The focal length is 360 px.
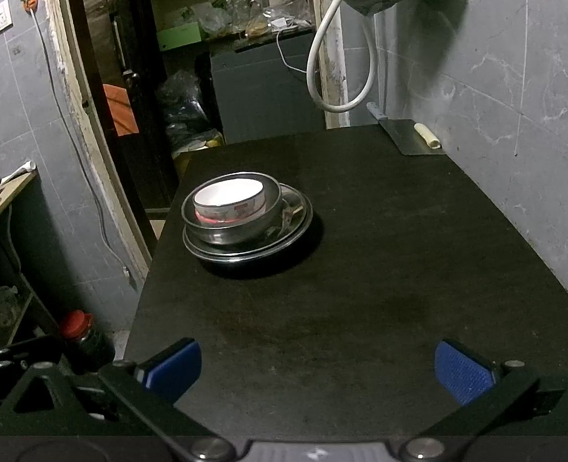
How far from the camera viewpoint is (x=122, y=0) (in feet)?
4.37

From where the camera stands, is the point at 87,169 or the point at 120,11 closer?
the point at 87,169

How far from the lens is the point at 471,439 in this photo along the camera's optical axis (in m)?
0.05

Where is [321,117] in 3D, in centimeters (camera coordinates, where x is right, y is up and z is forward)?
(14.0, 44.1, 137.6)

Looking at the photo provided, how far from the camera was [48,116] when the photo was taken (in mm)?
893

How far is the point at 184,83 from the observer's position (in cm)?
186.2

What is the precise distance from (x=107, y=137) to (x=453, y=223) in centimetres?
102.4

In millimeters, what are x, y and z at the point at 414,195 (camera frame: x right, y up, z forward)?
(187, 53, 505)

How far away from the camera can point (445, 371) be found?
0.11 m

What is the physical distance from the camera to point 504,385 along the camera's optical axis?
6.8cm

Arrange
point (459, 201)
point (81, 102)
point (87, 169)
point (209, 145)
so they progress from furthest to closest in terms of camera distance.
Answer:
point (209, 145), point (87, 169), point (81, 102), point (459, 201)

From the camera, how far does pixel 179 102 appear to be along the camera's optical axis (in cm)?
184.1

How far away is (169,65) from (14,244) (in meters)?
1.36

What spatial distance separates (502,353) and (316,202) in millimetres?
330

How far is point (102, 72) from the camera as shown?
1551 mm

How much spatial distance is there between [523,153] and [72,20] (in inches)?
44.61

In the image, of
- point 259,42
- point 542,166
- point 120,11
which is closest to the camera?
point 542,166

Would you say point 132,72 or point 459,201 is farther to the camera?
point 132,72

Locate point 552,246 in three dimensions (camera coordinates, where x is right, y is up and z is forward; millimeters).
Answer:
(308, -14, 341)

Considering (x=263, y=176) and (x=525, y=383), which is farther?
(x=263, y=176)

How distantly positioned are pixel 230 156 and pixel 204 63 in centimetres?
146.0

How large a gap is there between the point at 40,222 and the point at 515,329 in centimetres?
134.0

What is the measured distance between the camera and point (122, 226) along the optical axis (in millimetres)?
1143
